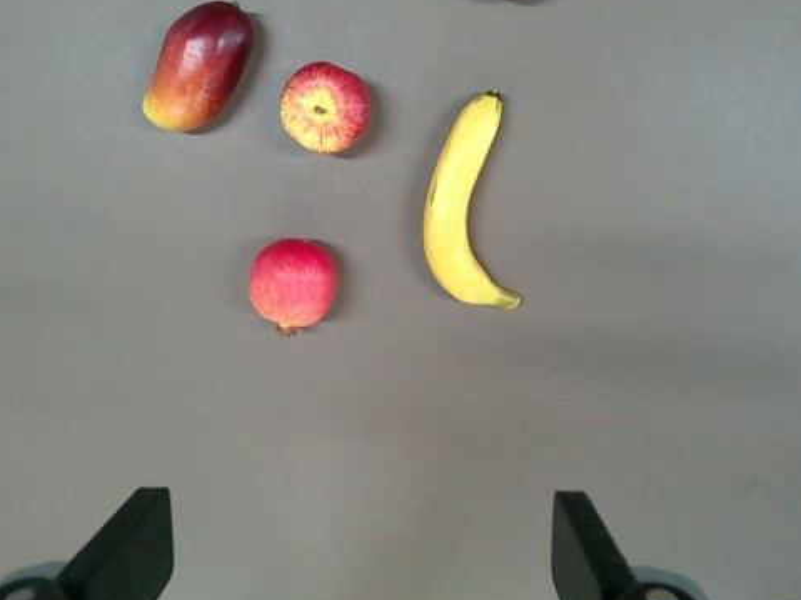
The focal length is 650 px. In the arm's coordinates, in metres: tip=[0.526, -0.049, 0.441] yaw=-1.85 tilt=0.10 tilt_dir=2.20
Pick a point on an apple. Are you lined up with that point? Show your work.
Apple: at (324, 107)
Going straight down, the gripper lands at: (420, 268)
Gap right in the image ≈ -0.072 m
Gap up in the image ≈ 0.142 m
Image right, in the arm's axes = (cos(yaw), sin(yaw)) = (cos(-1.85), sin(-1.85)) = (-0.276, -0.961)
Image up, in the arm's axes = (-sin(yaw), cos(yaw)) = (0.961, -0.276)
Move = gap right * image right + gap up * image up = -0.072 * (-0.276, -0.961) + 0.142 * (0.961, -0.276) = (0.156, 0.030) m
New position = tip + move = (0.526, -0.049) + (0.156, 0.030) = (0.682, -0.019) m
Distance to move = sqrt(0.156^2 + 0.030^2) = 0.159 m
Lined up (within 0.02 m)? 0.159 >= 0.02, so no
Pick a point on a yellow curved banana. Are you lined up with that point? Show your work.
Yellow curved banana: at (458, 272)
Going straight down, the gripper lands at: (420, 268)
Gap right in the image ≈ 0.035 m
Gap up in the image ≈ 0.002 m
Image right, in the arm's axes = (cos(yaw), sin(yaw)) = (cos(-1.85), sin(-1.85)) = (-0.276, -0.961)
Image up, in the arm's axes = (-sin(yaw), cos(yaw)) = (0.961, -0.276)
Move = gap right * image right + gap up * image up = 0.035 * (-0.276, -0.961) + 0.002 * (0.961, -0.276) = (-0.008, -0.034) m
New position = tip + move = (0.526, -0.049) + (-0.008, -0.034) = (0.518, -0.083) m
Distance to move = sqrt((-0.008)^2 + (-0.034)^2) = 0.035 m
Lined up (within 0.02 m)? 0.035 >= 0.02, so no
